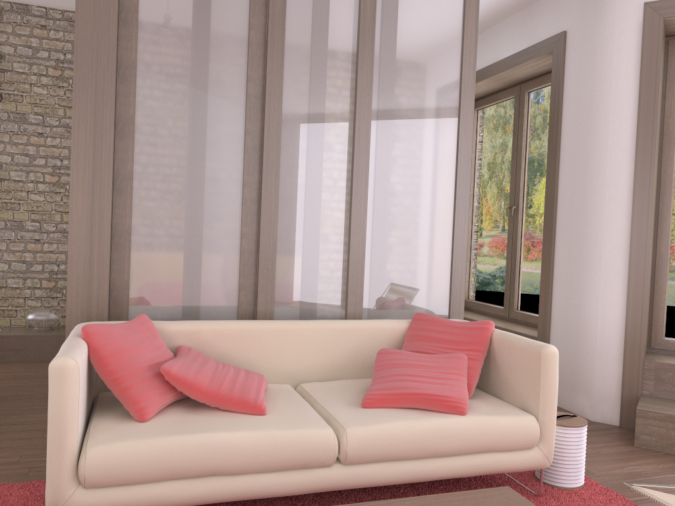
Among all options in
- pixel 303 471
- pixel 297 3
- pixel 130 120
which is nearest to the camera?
pixel 303 471

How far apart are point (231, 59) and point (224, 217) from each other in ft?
2.96

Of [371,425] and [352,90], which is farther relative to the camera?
[352,90]

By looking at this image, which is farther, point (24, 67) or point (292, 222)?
point (24, 67)

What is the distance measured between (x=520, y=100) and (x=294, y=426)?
4.27 meters

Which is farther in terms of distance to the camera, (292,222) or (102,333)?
(292,222)

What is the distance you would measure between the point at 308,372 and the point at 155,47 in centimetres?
196

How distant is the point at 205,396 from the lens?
8.25 ft

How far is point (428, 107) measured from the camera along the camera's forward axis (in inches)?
143

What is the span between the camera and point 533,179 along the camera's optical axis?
17.6 ft

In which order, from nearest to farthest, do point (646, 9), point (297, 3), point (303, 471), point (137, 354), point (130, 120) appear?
1. point (303, 471)
2. point (137, 354)
3. point (130, 120)
4. point (297, 3)
5. point (646, 9)

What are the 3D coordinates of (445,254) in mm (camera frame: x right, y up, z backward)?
(690, -10, -3718)

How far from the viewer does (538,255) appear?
5.26 m

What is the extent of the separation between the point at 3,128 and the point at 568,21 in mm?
4971

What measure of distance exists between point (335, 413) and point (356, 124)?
5.63ft

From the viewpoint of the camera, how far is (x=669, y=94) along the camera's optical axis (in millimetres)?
4169

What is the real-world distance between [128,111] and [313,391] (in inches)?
70.4

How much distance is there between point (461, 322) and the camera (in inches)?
127

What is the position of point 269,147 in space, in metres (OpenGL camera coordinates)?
(-0.39, 0.60, -3.36)

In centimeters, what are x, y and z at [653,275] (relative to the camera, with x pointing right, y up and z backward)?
(229, -17, -424)

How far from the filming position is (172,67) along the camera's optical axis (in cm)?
323

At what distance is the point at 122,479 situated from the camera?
2136 millimetres

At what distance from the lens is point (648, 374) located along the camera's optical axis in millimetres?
3938
